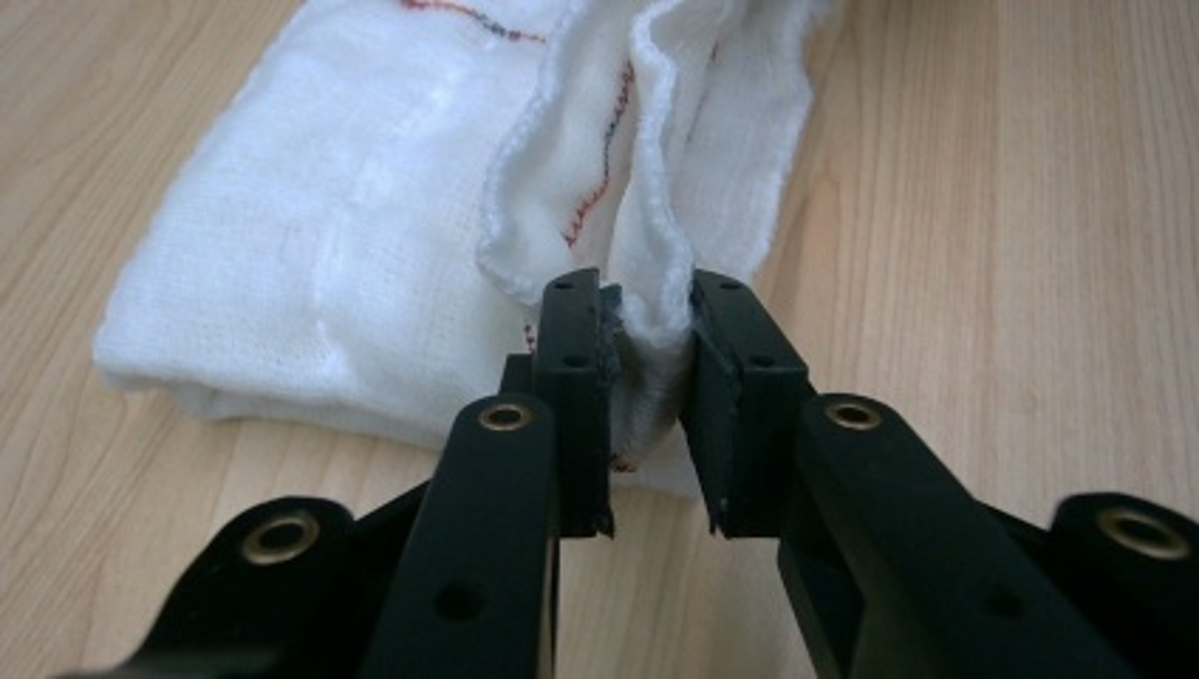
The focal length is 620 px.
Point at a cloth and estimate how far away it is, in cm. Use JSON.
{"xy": [459, 148], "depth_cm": 13.1}
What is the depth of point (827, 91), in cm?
16.4
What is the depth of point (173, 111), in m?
0.19
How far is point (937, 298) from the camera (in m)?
0.14
